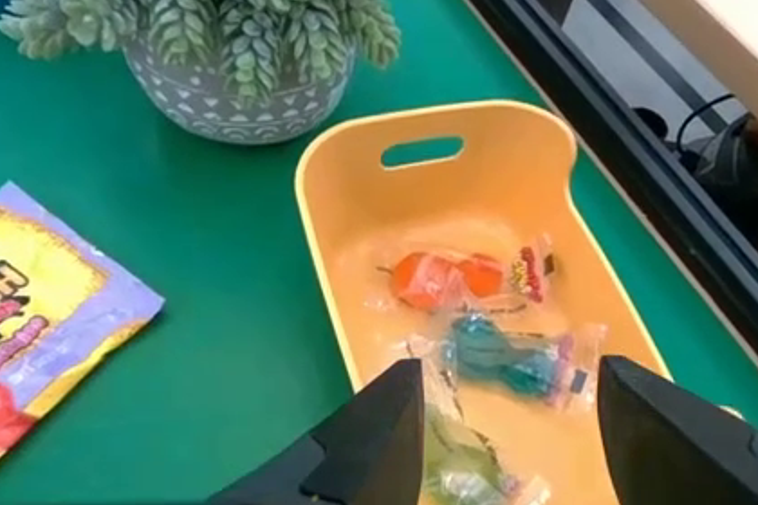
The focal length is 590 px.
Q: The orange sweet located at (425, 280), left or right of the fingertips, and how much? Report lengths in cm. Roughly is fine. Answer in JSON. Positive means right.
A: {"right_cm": -2}
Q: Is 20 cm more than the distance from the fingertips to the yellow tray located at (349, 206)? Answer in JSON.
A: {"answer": true}
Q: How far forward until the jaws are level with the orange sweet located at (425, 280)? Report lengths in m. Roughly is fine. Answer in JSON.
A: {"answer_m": 0.13}
